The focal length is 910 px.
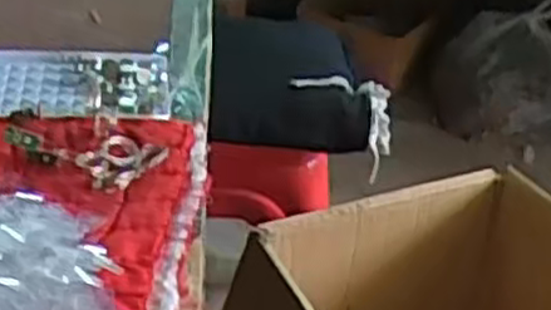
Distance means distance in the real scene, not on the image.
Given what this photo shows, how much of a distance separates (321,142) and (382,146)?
0.312ft

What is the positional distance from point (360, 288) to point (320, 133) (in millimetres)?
255

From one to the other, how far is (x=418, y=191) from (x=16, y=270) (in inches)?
22.45

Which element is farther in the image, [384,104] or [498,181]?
[384,104]

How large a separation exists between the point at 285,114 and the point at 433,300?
28.9 centimetres

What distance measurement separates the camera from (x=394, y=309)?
1.034m

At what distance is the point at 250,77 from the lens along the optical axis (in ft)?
3.639

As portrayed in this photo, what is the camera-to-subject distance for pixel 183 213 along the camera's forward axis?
523 millimetres

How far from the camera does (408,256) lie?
38.94 inches

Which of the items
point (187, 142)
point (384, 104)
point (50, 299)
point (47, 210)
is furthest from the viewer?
point (384, 104)

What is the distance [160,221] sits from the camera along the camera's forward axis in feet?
1.687

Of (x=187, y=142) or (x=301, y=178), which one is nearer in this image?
(x=187, y=142)

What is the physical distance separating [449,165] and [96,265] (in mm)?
1674

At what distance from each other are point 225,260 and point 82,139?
100.2 cm

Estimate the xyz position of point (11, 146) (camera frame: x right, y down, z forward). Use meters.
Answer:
(-0.160, -0.005, 0.552)

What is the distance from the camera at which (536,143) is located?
2020 mm

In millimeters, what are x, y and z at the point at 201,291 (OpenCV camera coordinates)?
(-39, 73, 484)

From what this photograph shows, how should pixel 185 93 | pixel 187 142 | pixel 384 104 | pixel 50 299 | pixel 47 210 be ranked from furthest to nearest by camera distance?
pixel 384 104
pixel 185 93
pixel 187 142
pixel 47 210
pixel 50 299

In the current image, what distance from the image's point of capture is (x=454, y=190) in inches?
38.38

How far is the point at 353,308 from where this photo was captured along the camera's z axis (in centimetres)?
101.4

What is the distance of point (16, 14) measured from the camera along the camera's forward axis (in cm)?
79.6

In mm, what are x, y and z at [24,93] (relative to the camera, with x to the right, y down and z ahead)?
(-174, -43, 633)

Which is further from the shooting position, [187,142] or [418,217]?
[418,217]
